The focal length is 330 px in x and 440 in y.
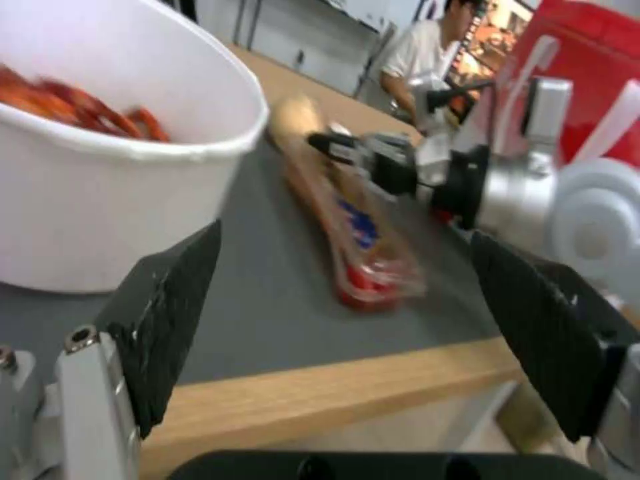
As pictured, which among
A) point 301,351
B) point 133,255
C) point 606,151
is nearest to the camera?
point 133,255

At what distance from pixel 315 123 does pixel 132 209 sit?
309mm

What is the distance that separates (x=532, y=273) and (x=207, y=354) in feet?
0.575

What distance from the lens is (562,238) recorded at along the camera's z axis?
282 mm

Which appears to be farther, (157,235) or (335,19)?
(335,19)

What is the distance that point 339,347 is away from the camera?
254mm

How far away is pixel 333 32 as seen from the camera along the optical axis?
3022mm

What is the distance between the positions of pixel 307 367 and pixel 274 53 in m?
3.015

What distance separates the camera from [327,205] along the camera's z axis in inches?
12.75

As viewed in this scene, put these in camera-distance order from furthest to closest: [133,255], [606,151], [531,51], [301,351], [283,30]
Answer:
[283,30], [531,51], [606,151], [301,351], [133,255]

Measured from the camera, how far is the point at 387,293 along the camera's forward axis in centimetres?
28.8

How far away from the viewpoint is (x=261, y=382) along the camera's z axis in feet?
0.673

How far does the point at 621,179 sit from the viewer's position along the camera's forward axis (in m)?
0.261

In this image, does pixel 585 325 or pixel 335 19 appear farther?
pixel 335 19

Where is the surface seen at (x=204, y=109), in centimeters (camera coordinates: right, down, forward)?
(-10.2, -8.7, 28.6)

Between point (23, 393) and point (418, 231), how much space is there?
447mm

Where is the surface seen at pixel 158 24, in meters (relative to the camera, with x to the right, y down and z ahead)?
(-0.144, -0.146, 0.288)

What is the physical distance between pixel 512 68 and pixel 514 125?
68mm

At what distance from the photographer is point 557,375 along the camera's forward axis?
0.083 m

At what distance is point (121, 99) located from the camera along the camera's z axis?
11.36 inches

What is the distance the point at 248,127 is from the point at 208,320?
109 mm

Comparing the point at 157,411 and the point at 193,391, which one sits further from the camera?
the point at 193,391

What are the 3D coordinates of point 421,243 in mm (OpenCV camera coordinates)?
(139, 1, 445)
